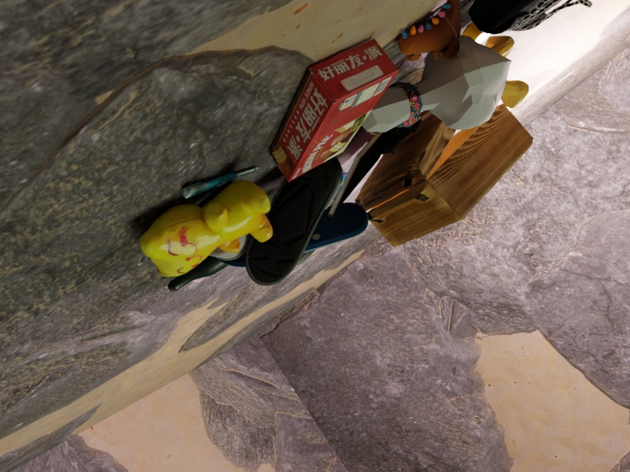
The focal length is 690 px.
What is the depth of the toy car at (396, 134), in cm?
132.4
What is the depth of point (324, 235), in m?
1.247
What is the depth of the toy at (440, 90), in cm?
105.3
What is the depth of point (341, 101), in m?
0.945
